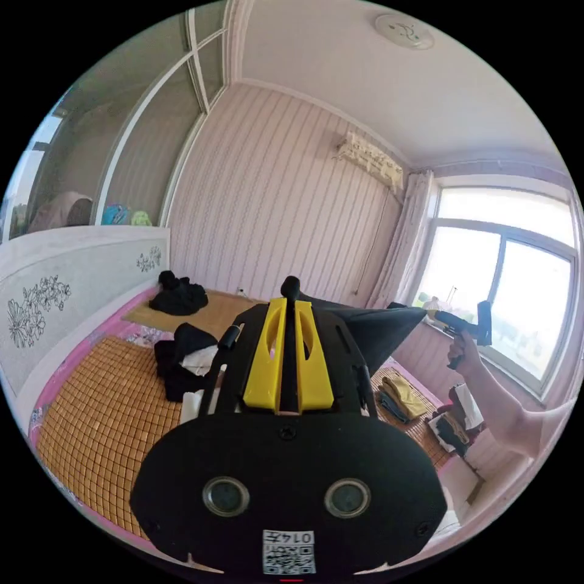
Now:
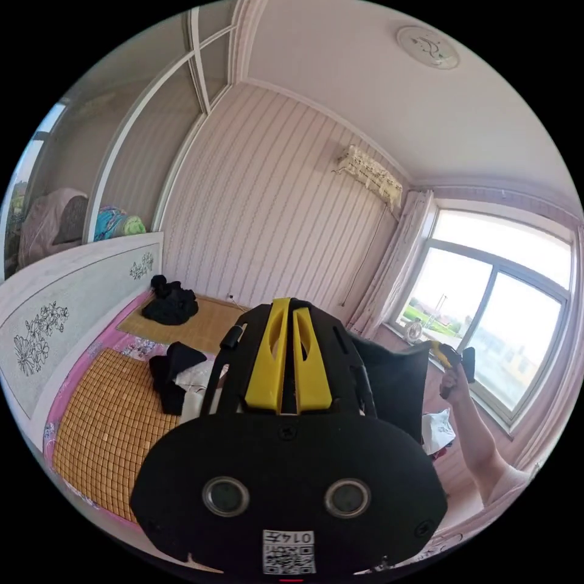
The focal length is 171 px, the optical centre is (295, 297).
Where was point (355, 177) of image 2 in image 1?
[355, 162]
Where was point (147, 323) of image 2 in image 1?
[154, 313]
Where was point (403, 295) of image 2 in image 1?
[416, 277]
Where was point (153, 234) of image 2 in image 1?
[160, 229]
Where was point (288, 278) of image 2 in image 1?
[298, 268]
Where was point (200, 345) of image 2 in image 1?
[210, 329]
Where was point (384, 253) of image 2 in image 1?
[392, 237]
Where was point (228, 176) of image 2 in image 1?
[231, 170]
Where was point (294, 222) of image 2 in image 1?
[300, 210]
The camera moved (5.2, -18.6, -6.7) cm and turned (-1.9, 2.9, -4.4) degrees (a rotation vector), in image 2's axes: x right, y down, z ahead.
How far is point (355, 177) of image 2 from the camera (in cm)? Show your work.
In image 1: (355, 162)
Lens distortion: too large to triangulate
Depth ≈ 173.3 cm
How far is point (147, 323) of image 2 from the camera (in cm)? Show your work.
In image 1: (154, 313)
Lens distortion: too large to triangulate
Depth ≈ 100.2 cm
